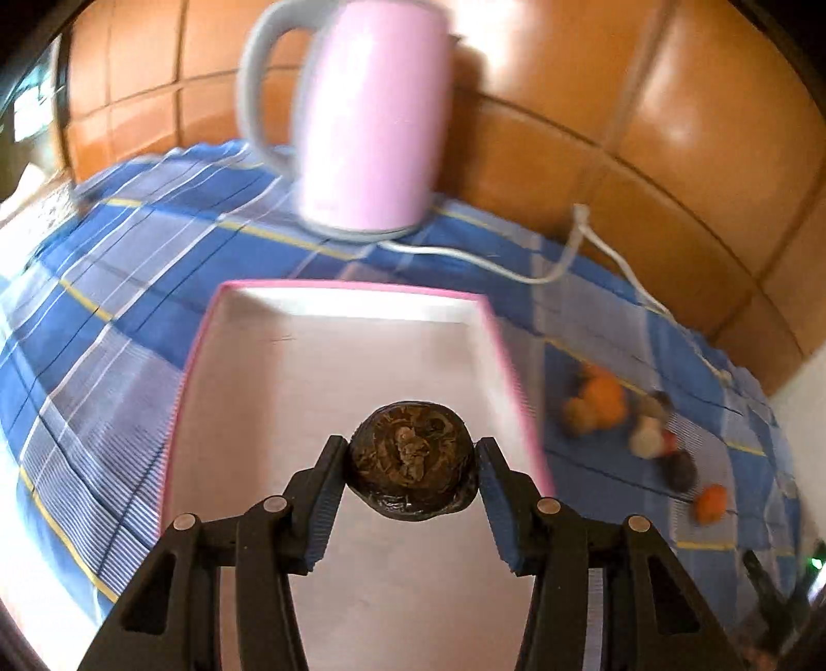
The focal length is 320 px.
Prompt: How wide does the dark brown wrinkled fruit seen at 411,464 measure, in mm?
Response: 41 mm

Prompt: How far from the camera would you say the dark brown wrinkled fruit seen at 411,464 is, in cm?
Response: 9.1 cm

